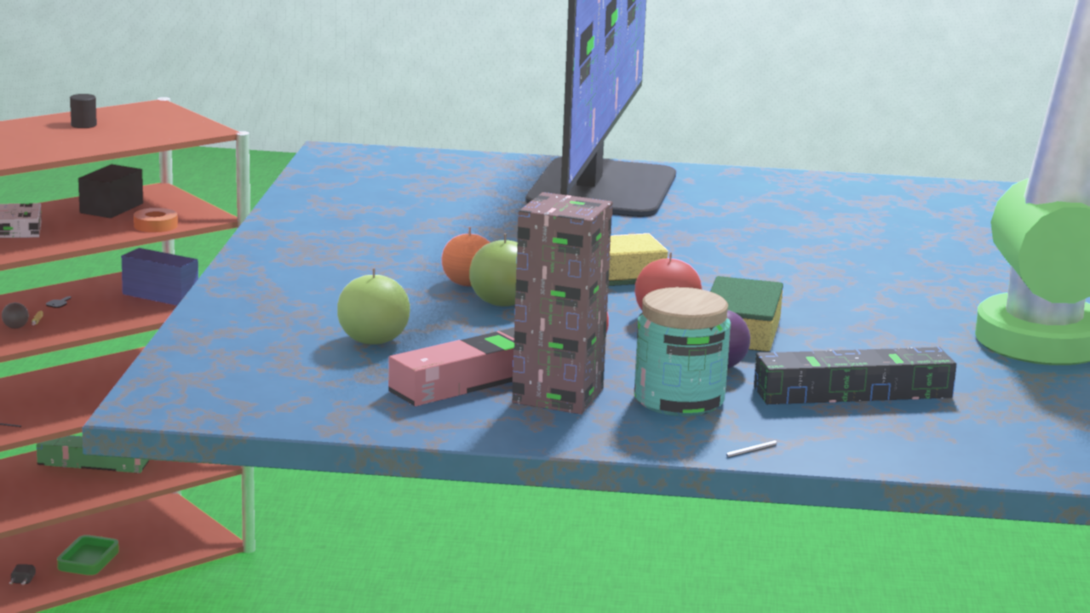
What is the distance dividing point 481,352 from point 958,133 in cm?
365.3

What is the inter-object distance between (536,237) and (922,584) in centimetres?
163.5

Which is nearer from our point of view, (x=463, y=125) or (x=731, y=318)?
(x=731, y=318)

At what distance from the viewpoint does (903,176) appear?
8.940ft

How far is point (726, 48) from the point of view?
5.361 m

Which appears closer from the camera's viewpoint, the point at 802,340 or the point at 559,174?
the point at 802,340

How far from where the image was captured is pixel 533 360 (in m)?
1.897

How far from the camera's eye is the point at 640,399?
191.6 cm

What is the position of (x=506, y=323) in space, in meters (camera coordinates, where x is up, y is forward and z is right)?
(-0.018, 2.127, -0.041)

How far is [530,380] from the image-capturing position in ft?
6.251

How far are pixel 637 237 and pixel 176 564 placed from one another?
126.4 centimetres

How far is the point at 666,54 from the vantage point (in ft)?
17.668

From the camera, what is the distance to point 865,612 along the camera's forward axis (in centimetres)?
317.8

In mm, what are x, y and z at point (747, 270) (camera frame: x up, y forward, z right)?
(42, 2323, 235)

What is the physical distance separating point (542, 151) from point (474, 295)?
333.4 cm

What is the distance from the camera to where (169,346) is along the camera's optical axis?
6.656ft

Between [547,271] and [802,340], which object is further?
[802,340]
